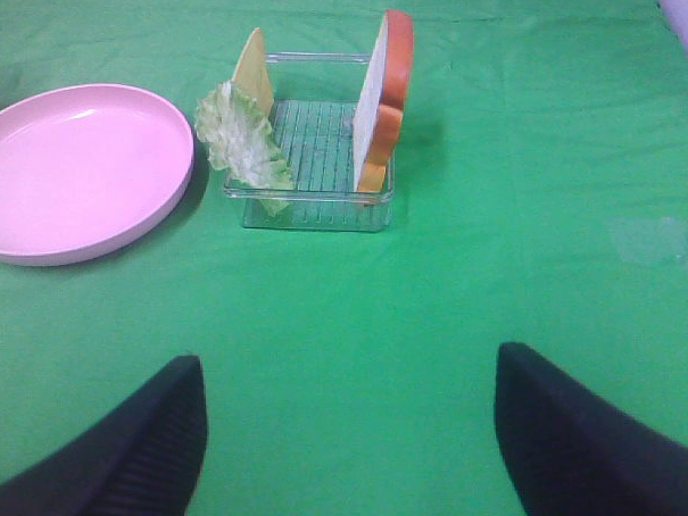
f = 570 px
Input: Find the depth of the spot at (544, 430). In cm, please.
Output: 9.8 cm
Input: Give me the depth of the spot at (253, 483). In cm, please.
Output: 34.2 cm
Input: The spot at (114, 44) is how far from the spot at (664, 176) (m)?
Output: 0.579 m
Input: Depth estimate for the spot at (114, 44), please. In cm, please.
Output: 63.5 cm
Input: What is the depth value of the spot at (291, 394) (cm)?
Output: 37.5 cm
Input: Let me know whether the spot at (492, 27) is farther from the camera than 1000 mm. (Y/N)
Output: N
